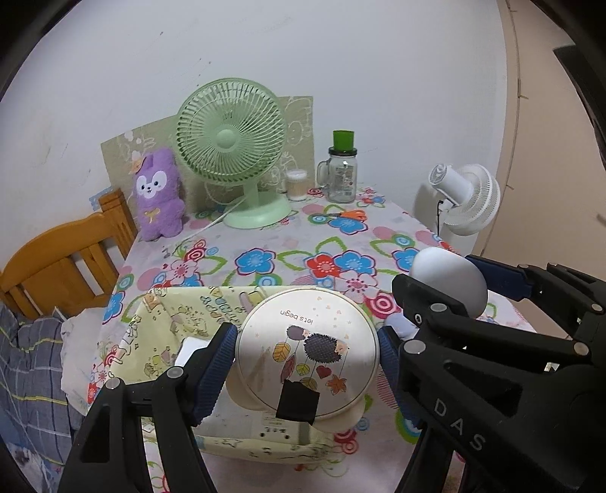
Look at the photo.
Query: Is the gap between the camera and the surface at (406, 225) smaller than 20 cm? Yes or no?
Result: No
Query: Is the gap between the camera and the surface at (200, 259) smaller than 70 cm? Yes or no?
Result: Yes
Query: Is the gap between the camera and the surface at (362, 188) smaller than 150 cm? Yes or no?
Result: Yes
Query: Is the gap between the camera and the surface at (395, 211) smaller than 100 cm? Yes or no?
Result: Yes
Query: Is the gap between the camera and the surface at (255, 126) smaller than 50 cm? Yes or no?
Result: Yes
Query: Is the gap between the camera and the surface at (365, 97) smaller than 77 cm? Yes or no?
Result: Yes
